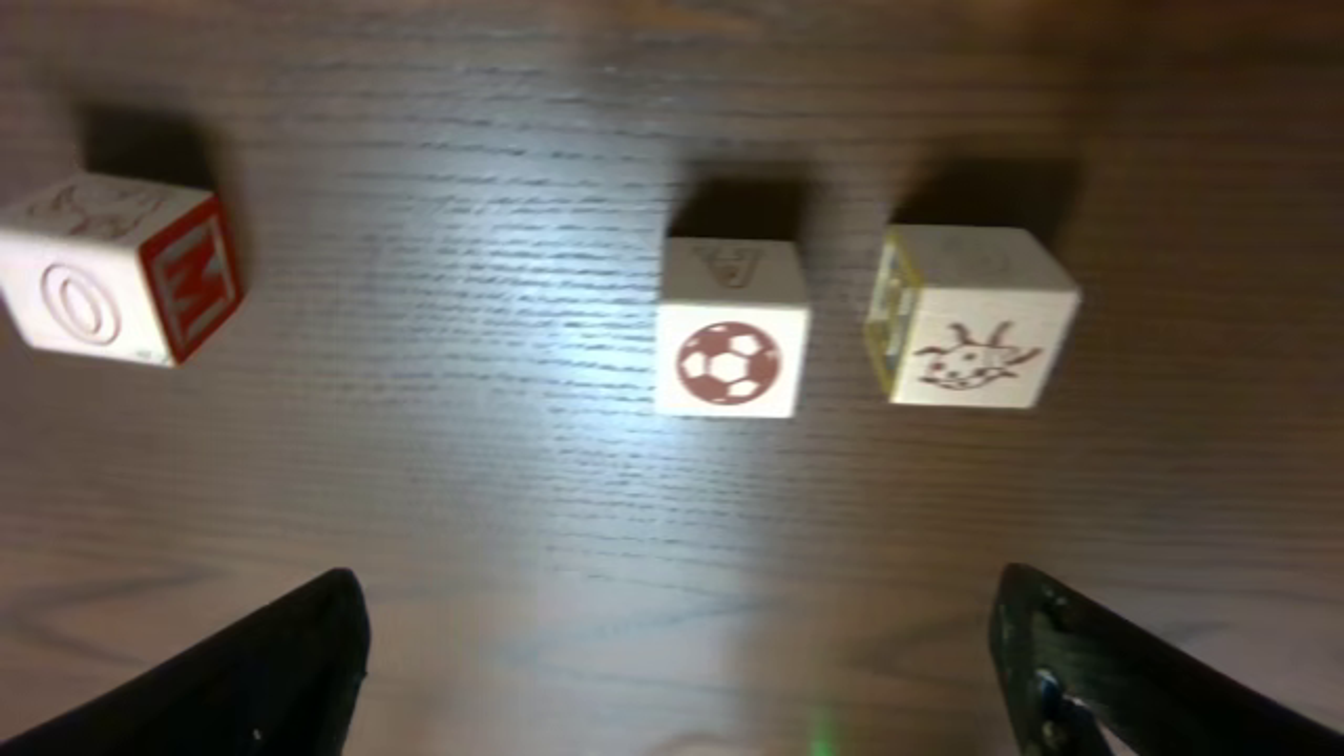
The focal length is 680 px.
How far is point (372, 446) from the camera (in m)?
0.20
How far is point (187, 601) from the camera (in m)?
0.25
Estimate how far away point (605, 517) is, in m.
0.22
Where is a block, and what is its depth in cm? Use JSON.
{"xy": [118, 274], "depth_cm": 13.4}
